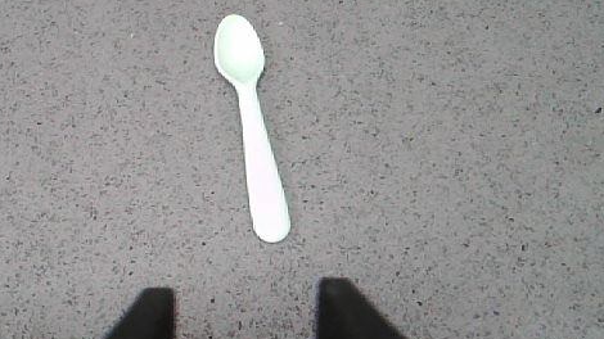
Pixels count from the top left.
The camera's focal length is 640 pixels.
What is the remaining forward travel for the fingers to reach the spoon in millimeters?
310 mm
